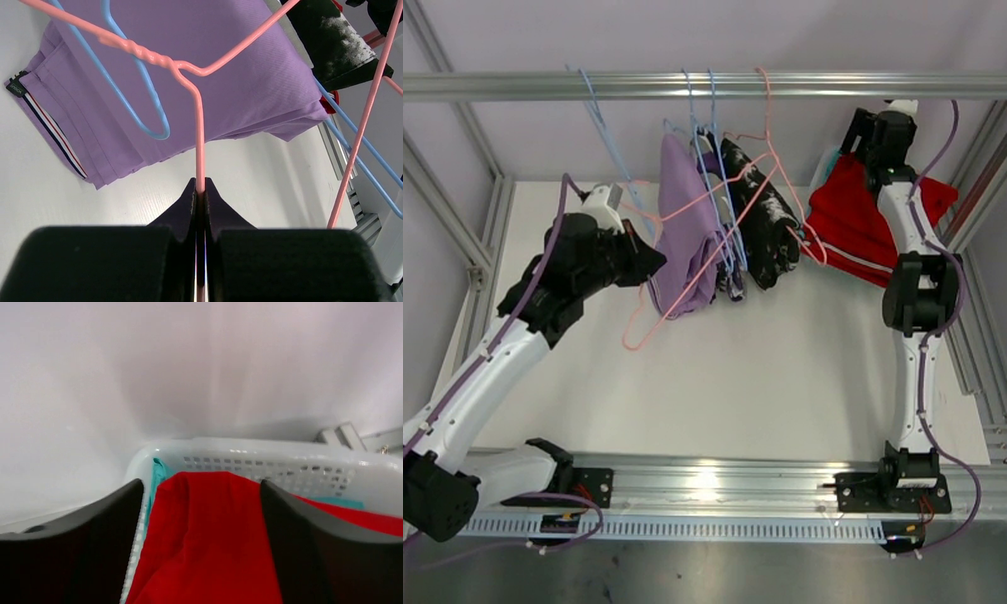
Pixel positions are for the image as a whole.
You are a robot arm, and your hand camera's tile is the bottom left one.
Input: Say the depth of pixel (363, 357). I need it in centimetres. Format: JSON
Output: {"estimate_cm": 19.0}
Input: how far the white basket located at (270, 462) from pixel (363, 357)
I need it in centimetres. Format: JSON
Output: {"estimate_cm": 11.2}
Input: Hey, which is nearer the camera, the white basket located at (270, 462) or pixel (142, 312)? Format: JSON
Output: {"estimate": "pixel (142, 312)"}
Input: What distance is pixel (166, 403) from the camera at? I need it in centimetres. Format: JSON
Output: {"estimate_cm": 19.5}
